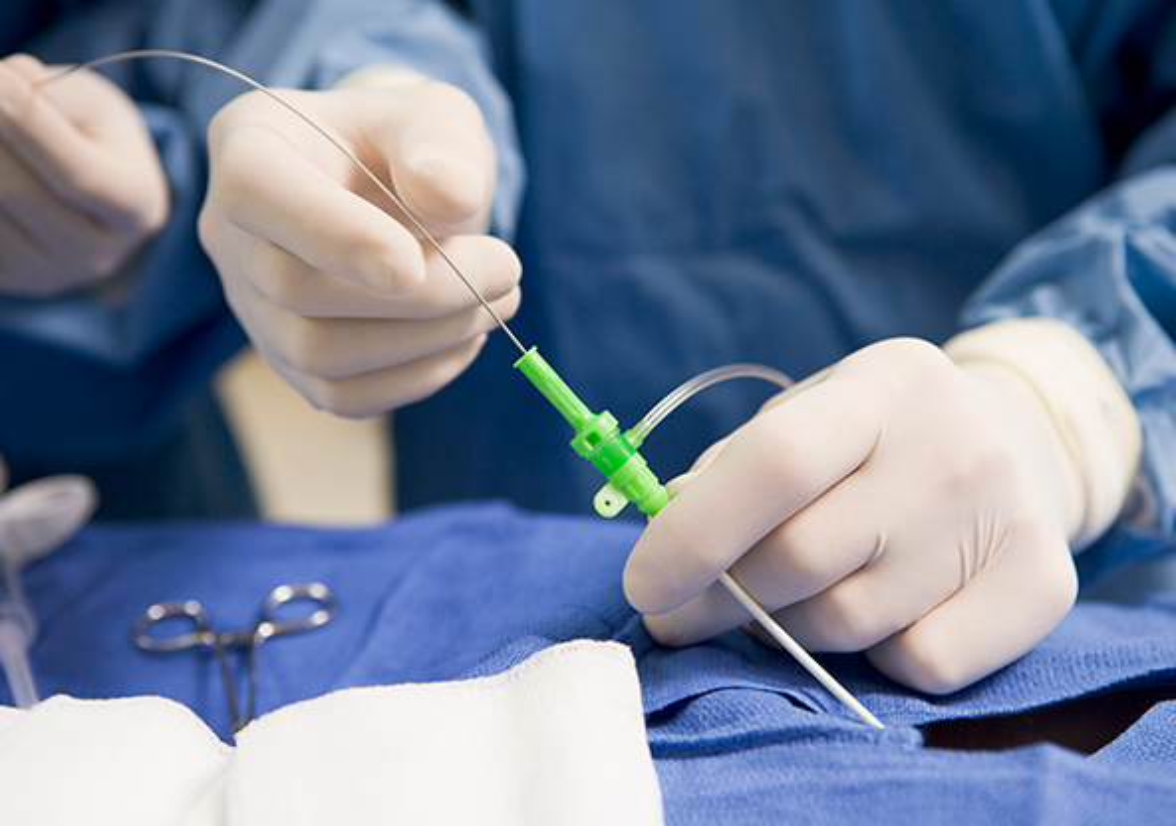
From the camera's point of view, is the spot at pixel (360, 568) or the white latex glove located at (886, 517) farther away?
I think the spot at pixel (360, 568).
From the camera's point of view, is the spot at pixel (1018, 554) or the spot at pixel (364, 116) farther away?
I think the spot at pixel (364, 116).
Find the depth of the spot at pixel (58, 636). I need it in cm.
38.8 centimeters from the camera.
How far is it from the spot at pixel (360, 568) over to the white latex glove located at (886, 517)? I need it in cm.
Estimated: 19.7 centimeters.
